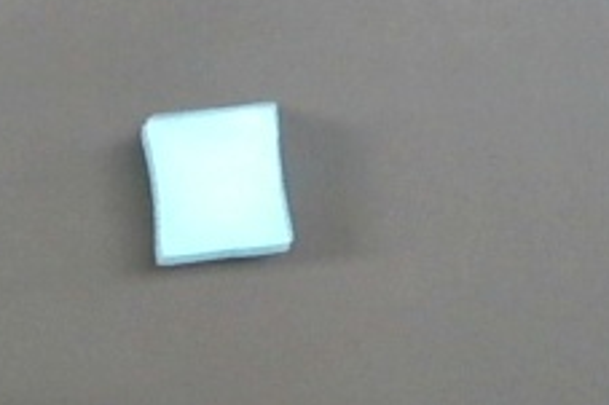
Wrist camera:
**Given a 3 cm finger opening, is the light blue block at (213, 162) too wide?**
yes

**Right or left: which way would the light blue block at (213, 162) need to move to be horizontally centred in the frame?**
right

